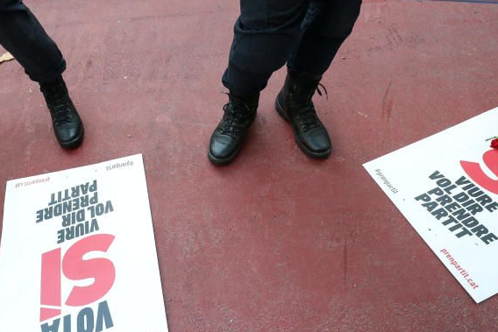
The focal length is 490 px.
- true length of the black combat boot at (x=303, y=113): 1.0 ft
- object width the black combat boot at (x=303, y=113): 0.4 ft
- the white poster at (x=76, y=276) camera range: 4.8 ft
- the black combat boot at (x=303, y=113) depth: 5.6 ft
